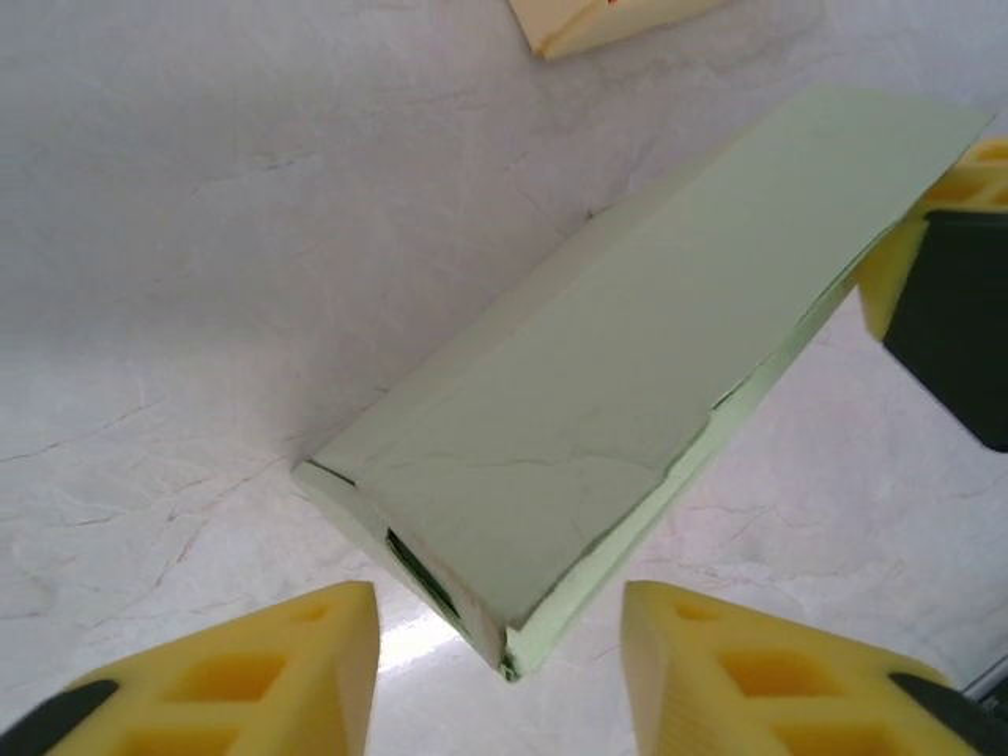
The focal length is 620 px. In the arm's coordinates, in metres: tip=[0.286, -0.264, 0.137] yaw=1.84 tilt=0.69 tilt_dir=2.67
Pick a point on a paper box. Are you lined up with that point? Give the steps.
Paper box: at (509, 473)
Spot straight below the gripper: (322, 506)
Gap right in the picture ≈ 0.000 m
Gap up in the picture ≈ 0.021 m
Picture right, in the arm's axes = (cos(yaw), sin(yaw)) = (cos(1.84), sin(1.84)) = (-0.266, 0.964)
Picture up, in the arm's axes = (-sin(yaw), cos(yaw)) = (-0.964, -0.266)
Move = gap right × picture right + gap up × picture up = 0.000 × (-0.266, 0.964) + 0.021 × (-0.964, -0.266) = (-0.020, -0.006) m
New position = tip + move = (0.286, -0.264) + (-0.020, -0.006) = (0.266, -0.270) m
Distance to move = √((-0.020)² + (-0.006)²) = 0.021 m
Lined up (within 0.02 m)? 0.021 ≥ 0.02, so no
